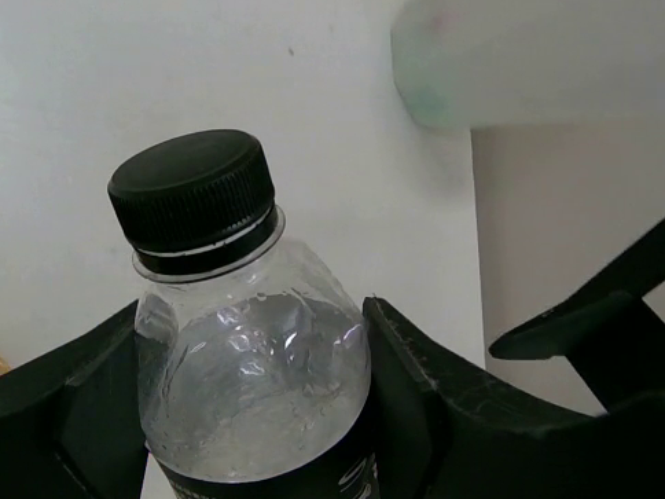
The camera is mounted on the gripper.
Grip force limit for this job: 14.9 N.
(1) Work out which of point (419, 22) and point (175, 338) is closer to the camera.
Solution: point (175, 338)
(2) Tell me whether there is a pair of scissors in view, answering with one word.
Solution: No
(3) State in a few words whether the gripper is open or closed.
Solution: Closed around an object
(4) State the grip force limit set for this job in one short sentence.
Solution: The grip force limit is 14.9 N.
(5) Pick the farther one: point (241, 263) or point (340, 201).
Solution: point (340, 201)
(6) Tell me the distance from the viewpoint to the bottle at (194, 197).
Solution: around 0.096 m
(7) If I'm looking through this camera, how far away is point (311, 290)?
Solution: around 0.117 m
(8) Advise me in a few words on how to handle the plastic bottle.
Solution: Grip gently to avoid crushing it
